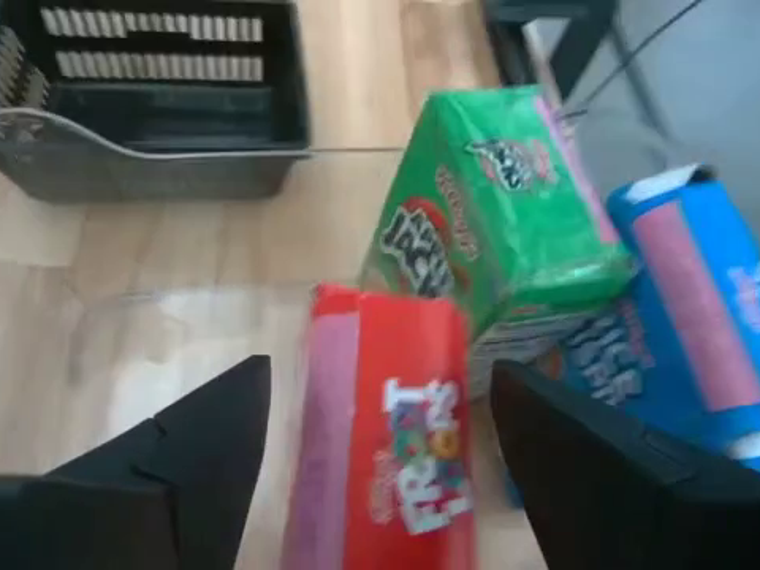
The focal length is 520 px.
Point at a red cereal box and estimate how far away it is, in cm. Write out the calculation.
Location: (383, 493)
Edges: (303, 427), (467, 427)
Apparent size = 467 - 303 = 164 px
Actual size: about 3.3 cm
Depth = focal length * actual size / apparent size = 520 * 3.3 / 164 = 10.5 cm
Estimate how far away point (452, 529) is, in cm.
9.5
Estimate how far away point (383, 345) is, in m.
0.109
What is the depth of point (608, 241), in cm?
13.6
